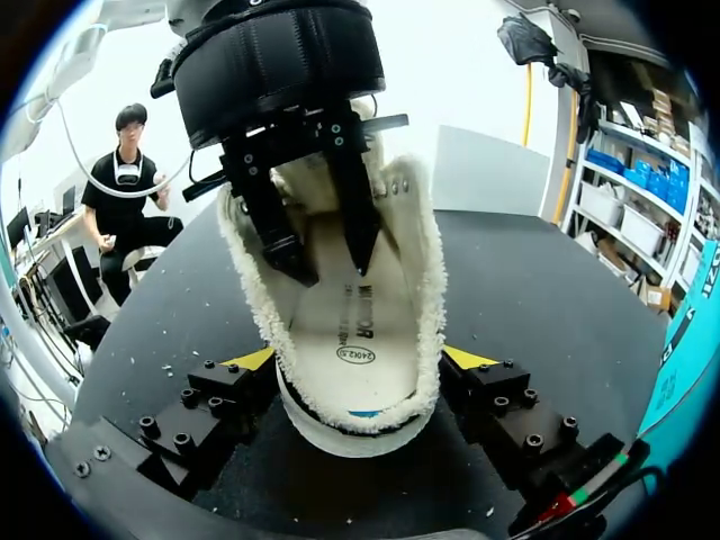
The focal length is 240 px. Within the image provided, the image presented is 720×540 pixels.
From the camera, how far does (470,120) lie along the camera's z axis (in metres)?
1.318

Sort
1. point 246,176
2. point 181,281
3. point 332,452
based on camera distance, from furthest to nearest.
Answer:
1. point 181,281
2. point 246,176
3. point 332,452

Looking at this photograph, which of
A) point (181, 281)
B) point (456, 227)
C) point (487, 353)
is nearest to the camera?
point (487, 353)

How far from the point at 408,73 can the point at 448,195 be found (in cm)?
136.8

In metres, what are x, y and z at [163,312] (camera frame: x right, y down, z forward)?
(-0.165, 0.038, 0.145)

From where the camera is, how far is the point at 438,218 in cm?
33.5

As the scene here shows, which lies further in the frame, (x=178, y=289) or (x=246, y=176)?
(x=178, y=289)

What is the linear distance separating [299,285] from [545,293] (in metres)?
0.231

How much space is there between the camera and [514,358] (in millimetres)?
128

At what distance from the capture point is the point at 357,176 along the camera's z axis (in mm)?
124

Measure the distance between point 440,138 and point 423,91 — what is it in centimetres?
134.0

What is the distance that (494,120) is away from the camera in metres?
1.269

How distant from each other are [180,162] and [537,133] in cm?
250.0

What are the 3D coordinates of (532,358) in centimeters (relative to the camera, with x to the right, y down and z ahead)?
(12.0, 6.4, 12.5)

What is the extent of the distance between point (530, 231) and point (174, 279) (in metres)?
0.504

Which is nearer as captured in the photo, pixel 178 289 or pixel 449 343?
pixel 449 343

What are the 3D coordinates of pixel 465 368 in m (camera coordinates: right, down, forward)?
(0.041, 0.040, 0.081)

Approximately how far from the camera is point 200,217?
0.328 m

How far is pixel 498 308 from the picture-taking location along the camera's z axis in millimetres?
170

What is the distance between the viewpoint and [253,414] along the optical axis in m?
0.072

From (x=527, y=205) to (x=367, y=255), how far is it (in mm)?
430

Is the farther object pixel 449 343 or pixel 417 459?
pixel 449 343

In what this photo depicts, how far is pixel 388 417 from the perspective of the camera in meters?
0.072
